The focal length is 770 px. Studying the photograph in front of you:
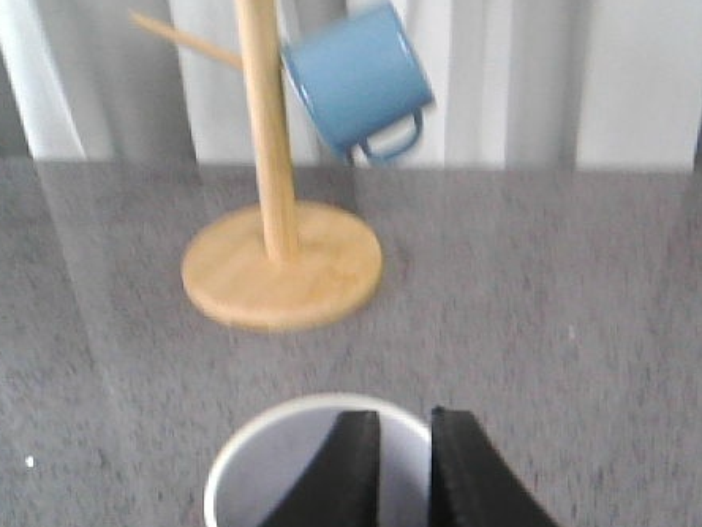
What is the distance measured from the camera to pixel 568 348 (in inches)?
17.64

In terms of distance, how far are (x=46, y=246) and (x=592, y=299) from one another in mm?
373

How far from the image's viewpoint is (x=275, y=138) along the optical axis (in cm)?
46.7

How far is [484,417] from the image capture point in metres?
0.41

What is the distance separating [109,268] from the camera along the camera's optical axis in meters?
0.53

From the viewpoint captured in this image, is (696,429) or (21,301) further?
(21,301)

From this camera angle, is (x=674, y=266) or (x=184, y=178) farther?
(x=184, y=178)

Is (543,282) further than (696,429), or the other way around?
(543,282)

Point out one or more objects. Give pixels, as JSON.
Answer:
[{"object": "cup", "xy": [267, 464]}]

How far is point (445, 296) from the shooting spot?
1.622ft

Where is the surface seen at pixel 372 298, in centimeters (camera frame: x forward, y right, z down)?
(49.6, 1.4, 2.2)

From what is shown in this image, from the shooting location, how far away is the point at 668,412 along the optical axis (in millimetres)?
403

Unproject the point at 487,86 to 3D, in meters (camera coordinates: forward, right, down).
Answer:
(0.603, 0.107, -0.138)

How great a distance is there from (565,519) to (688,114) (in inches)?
22.81

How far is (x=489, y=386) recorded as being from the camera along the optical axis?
42.5 cm

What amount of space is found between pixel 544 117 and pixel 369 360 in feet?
0.94

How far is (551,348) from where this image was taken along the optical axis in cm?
44.9

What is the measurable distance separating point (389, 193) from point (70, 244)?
0.763 ft
